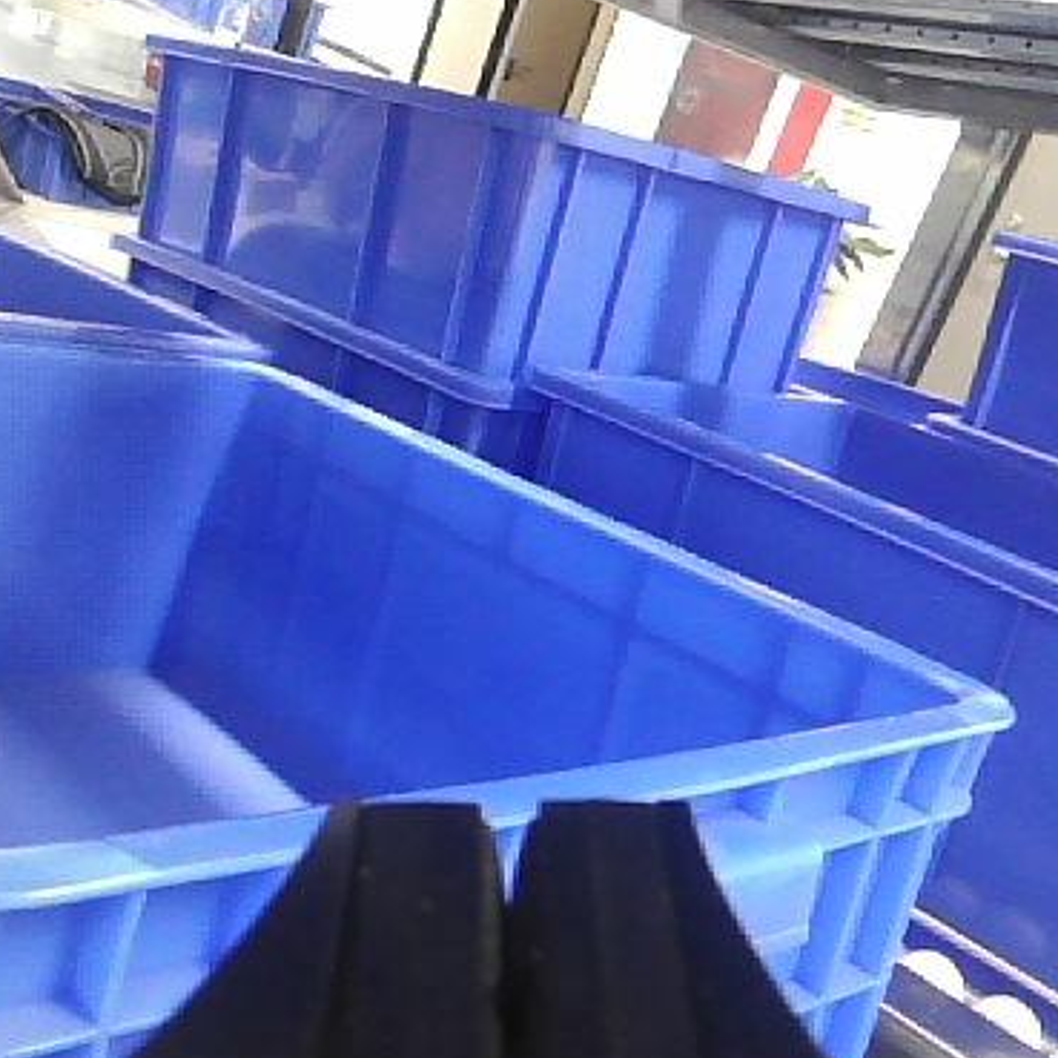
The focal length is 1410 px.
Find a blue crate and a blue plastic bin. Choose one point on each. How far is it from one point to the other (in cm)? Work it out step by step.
Blue crate: pixel (497, 236), depth ≈ 82.0 cm
Blue plastic bin: pixel (485, 420), depth ≈ 83.5 cm
Difference in the image plane ≈ 10.6 cm
Depth difference = 83.5 - 82.0 = 1.5 cm
Total distance = √(difference in the image plane² + depth difference²) = √(10.6² + 1.5²) = 10.7 cm
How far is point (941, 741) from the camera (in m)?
0.371
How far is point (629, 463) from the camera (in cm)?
79.5
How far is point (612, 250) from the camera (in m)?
0.868
